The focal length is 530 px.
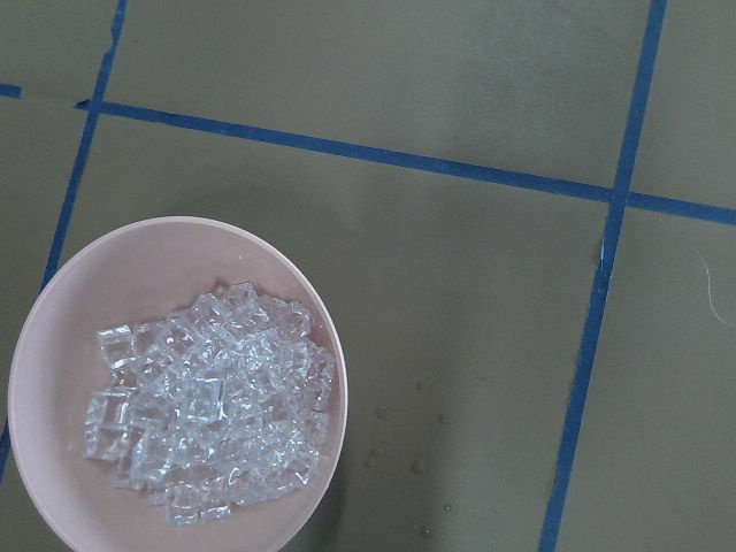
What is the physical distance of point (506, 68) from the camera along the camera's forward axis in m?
0.379

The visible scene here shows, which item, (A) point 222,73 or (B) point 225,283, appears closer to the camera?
(B) point 225,283

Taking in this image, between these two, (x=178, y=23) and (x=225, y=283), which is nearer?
(x=225, y=283)

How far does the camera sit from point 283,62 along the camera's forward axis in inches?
16.00

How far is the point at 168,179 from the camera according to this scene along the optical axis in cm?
41.2

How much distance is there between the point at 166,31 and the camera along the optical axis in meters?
0.425

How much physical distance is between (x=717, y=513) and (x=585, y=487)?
0.079 meters

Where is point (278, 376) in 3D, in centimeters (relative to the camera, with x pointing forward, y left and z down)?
(33.4, 5.7, 6.4)

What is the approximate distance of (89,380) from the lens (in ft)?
1.174

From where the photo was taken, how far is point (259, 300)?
362mm

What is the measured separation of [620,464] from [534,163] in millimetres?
206

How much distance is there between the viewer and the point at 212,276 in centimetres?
37.0

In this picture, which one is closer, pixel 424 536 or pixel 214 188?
pixel 424 536

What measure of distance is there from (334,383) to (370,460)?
0.247 feet

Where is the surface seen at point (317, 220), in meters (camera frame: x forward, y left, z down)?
(0.389, 0.038, -0.040)

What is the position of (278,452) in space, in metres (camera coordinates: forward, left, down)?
(0.326, 0.055, 0.109)

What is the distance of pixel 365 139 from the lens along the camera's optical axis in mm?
390

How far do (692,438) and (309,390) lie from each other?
245 millimetres

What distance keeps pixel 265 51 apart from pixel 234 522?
33.6 centimetres

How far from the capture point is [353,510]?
0.365 m

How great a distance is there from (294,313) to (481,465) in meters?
0.160
